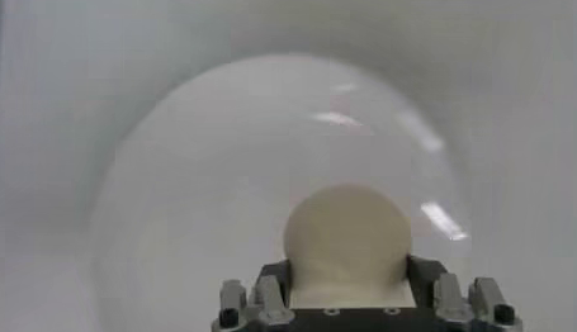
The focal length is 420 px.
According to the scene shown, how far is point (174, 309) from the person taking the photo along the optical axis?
0.323 meters

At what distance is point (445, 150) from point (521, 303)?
0.177 meters

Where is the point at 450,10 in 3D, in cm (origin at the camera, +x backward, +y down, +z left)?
(-37.6, -14.4, -15.1)

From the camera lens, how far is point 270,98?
0.335 metres

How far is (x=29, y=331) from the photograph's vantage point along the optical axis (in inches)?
12.07

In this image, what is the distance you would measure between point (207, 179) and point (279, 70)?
4.01 inches

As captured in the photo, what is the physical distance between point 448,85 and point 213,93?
0.210 metres

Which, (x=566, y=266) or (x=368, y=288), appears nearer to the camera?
(x=368, y=288)

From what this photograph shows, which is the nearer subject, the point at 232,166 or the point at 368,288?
the point at 368,288

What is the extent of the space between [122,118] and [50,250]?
0.105 m

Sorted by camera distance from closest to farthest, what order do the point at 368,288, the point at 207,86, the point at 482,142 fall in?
the point at 368,288 → the point at 207,86 → the point at 482,142

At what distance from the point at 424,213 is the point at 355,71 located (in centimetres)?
13.9

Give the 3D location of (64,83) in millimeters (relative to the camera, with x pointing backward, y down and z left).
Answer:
(-313, -59, 158)

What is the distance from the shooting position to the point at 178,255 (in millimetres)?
324

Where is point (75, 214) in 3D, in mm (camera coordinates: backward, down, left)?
(-313, 35, 151)

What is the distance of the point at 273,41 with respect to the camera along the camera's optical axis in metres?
0.343

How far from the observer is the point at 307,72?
338mm

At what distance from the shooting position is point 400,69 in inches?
14.33

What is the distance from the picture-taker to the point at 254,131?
0.334 metres

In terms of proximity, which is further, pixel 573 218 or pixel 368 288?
pixel 573 218

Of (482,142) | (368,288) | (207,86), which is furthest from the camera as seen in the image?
(482,142)

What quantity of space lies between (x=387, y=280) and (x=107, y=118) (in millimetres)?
230

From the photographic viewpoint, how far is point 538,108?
0.396 meters
